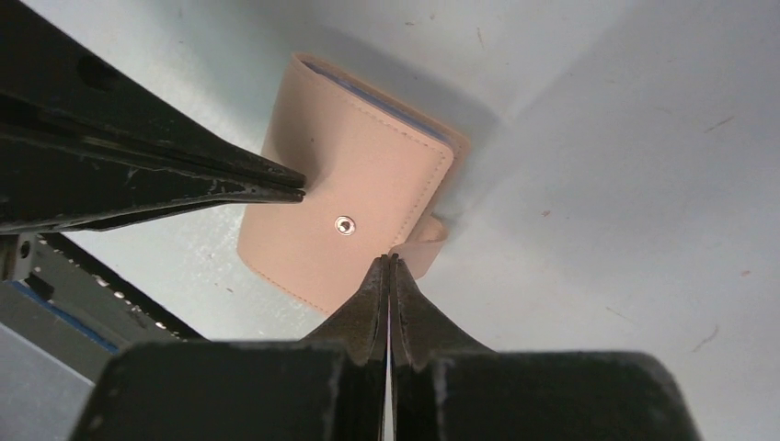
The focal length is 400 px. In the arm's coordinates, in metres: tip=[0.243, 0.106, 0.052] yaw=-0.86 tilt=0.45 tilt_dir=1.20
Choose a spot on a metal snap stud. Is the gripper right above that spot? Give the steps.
Metal snap stud: at (345, 224)
Going straight down, the gripper lands at: (397, 244)
Error right in the picture ≈ -0.023 m
Error up in the picture ≈ 0.005 m
Picture right, in the arm's axes = (cos(yaw), sin(yaw)) = (cos(-0.86), sin(-0.86)) = (0.652, -0.758)
Picture up, in the arm's axes = (-sin(yaw), cos(yaw)) = (0.758, 0.652)
Move = error right × picture right + error up × picture up = -0.023 × (0.652, -0.758) + 0.005 × (0.758, 0.652) = (-0.011, 0.021) m
Target = tip + move = (0.243, 0.106) + (-0.011, 0.021) = (0.232, 0.127) m
Distance to move = √((-0.011)² + 0.021²) = 0.024 m
Lined up (within 0.02 m)? 0.024 ≥ 0.02, so no
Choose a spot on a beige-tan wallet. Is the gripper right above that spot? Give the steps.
Beige-tan wallet: at (377, 155)
Going straight down, the gripper lands at: (397, 244)
Error right in the picture ≈ -0.009 m
Error up in the picture ≈ 0.037 m
Picture right, in the arm's axes = (cos(yaw), sin(yaw)) = (cos(-0.86), sin(-0.86)) = (0.652, -0.758)
Picture up, in the arm's axes = (-sin(yaw), cos(yaw)) = (0.758, 0.652)
Move = error right × picture right + error up × picture up = -0.009 × (0.652, -0.758) + 0.037 × (0.758, 0.652) = (0.022, 0.031) m
Target = tip + move = (0.243, 0.106) + (0.022, 0.031) = (0.265, 0.137) m
Distance to move = √(0.022² + 0.031²) = 0.038 m
Lined up (within 0.02 m)? 0.038 ≥ 0.02, so no
